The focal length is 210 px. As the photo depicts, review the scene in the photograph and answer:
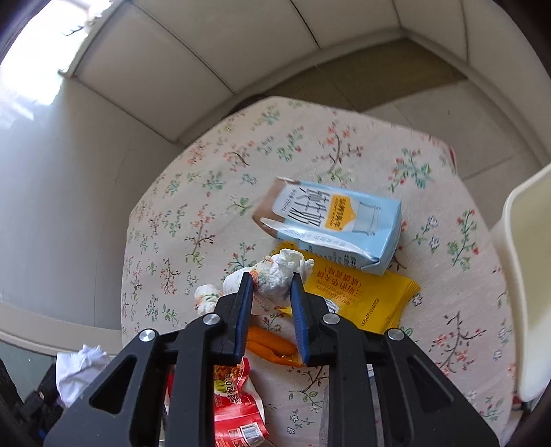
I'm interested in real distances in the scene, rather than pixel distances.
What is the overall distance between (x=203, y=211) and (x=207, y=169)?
0.073 m

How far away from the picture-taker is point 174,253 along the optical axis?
0.938 ft

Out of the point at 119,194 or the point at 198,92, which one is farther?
the point at 198,92

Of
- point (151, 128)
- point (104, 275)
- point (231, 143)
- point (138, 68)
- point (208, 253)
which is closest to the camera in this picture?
point (208, 253)

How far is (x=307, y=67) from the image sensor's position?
0.678 meters

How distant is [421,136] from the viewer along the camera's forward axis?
6.39 inches

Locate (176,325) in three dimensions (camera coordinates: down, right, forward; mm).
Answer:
(134, -130, 249)

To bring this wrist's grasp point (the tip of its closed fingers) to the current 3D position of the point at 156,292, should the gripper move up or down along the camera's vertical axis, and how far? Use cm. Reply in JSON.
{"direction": "down", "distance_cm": 6.5}

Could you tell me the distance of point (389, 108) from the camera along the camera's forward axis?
0.468 meters

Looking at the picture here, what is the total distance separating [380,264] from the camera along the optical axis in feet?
0.408

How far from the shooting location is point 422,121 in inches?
15.99

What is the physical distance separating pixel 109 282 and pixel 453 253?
723mm

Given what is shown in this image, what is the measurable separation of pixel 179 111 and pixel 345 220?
3.015ft

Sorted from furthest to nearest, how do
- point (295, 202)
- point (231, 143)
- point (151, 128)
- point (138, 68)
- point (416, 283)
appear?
1. point (151, 128)
2. point (138, 68)
3. point (231, 143)
4. point (295, 202)
5. point (416, 283)

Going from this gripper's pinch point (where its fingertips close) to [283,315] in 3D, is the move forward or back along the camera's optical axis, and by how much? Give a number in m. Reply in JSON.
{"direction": "forward", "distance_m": 0.052}

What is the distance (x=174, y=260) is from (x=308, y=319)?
10.15 inches

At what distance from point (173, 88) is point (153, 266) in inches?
29.22

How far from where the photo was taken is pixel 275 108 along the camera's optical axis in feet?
0.921

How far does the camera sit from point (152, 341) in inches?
2.38

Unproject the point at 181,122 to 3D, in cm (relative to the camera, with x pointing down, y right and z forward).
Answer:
(-48.5, -40.9, 82.3)

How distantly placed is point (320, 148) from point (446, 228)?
155mm

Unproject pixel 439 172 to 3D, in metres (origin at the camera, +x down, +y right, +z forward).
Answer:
(-0.051, 0.154, 0.143)

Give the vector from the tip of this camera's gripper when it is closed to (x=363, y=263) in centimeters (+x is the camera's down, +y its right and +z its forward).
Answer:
(-1.2, 6.3, 0.7)

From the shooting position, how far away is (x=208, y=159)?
31.2cm

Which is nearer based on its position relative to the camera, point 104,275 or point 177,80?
point 104,275

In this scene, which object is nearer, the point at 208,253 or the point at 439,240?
the point at 439,240

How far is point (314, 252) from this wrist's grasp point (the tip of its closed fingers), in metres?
0.050
